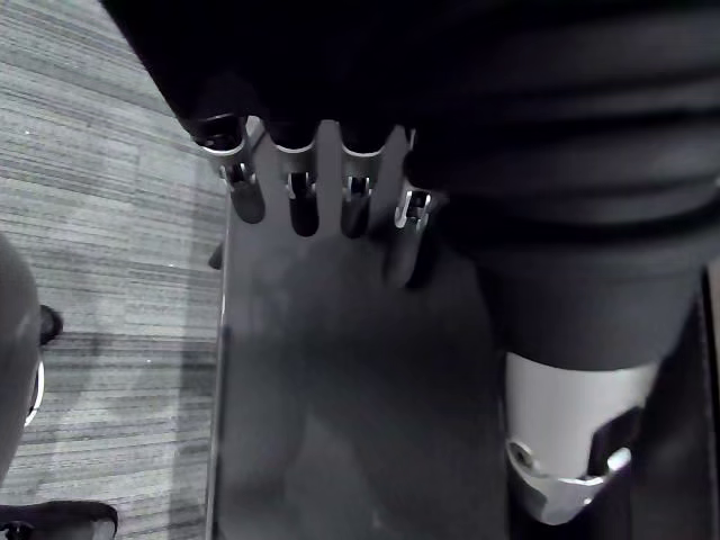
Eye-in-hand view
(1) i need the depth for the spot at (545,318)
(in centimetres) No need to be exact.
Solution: 6 cm
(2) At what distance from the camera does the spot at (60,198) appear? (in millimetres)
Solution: 491 mm
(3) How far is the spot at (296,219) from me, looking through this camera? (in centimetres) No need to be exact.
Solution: 18 cm
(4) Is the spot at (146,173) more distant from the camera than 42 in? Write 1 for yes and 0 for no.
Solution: 0
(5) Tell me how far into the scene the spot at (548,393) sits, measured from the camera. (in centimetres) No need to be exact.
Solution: 7 cm
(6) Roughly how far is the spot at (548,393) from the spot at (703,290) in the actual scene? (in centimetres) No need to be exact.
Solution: 4 cm
